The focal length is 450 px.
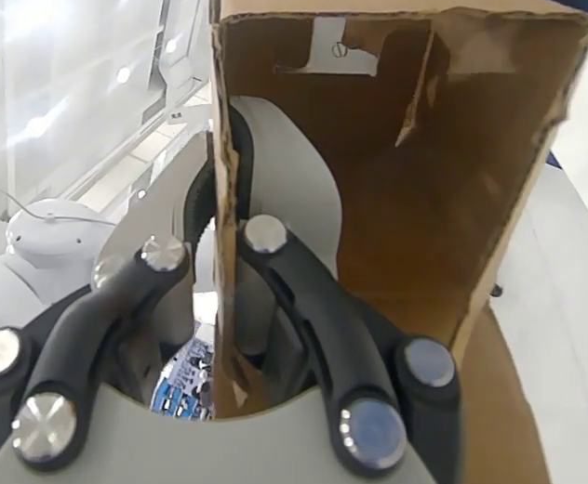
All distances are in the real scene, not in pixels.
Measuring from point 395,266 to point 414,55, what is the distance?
8.2cm

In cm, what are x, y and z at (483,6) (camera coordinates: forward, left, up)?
(9.7, -4.3, 5.1)

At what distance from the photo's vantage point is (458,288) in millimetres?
152

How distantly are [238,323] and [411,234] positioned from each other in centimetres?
9.4

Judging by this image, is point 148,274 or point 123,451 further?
point 148,274

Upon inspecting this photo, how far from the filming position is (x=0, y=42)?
318.2 cm

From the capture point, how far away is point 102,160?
5245mm

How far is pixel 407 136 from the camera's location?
194 mm

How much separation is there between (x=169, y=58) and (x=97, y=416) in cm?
635.1

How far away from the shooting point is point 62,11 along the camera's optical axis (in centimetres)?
363.4

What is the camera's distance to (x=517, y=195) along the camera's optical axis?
0.130 m

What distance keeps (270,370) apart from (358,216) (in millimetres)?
103

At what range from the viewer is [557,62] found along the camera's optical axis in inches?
4.35

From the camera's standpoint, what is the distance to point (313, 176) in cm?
10.2

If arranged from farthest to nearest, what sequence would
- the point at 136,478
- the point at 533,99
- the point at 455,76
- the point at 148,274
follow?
the point at 455,76 > the point at 533,99 > the point at 148,274 > the point at 136,478

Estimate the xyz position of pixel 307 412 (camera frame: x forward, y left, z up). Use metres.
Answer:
(0.071, -0.002, -0.023)

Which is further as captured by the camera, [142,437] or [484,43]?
[484,43]

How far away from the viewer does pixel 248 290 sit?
0.093m

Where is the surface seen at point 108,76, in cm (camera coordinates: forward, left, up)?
(464.9, 205.8, 188.8)

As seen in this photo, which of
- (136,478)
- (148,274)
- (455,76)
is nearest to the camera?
(136,478)

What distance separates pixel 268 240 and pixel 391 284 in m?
0.089

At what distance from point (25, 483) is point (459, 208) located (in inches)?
5.54
